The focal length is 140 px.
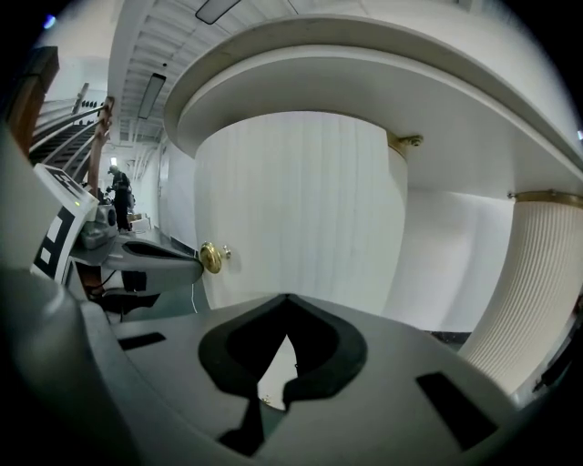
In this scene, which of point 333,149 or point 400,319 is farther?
point 400,319

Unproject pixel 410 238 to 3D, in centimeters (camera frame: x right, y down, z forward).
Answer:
(49.8, 3.3, 46.0)

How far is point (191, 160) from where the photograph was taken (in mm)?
1340

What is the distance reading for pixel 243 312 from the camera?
7.9 centimetres

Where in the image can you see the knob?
[211,258]

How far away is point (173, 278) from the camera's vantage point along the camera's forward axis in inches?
4.38

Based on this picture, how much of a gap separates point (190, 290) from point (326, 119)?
48.27 inches

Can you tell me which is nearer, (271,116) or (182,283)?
(271,116)

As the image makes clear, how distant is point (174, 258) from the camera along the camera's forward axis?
4.73 inches

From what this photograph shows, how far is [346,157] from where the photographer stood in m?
0.102

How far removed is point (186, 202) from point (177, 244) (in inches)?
34.69

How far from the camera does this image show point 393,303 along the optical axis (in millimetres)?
518

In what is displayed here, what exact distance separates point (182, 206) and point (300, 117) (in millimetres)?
2079

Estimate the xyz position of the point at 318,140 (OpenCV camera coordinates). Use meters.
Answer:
(0.024, -0.074, 0.101)

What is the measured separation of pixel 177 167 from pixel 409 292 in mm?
2820

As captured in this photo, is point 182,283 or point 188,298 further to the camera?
point 188,298

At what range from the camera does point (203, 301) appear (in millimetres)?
772

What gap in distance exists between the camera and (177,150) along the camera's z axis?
1647mm
